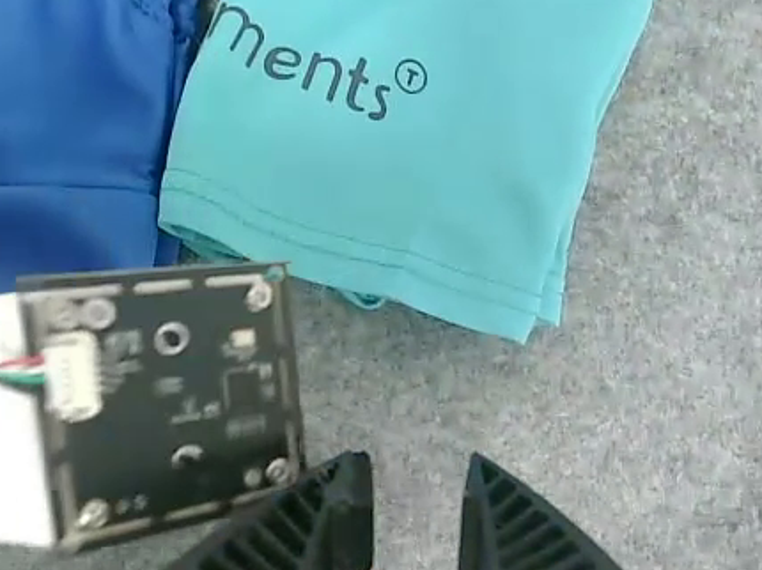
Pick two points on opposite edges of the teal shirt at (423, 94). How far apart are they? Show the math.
Actual span ≈ 13.2 cm
Opposite edges: (208, 33), (594, 144)
Apparent span = √((594 - 208)² + (144 - 33)²) = 402 px
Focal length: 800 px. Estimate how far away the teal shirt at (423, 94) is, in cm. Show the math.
Depth = focal length · actual span / apparent span = 800 · 13.2 / 402 = 26.3 cm
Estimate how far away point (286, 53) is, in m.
0.256
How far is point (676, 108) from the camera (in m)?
0.323
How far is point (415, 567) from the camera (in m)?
0.287
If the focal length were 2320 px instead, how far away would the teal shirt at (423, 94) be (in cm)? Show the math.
Depth = focal length · actual span / apparent span = 2320 · 13.2 / 402 = 76.2 cm
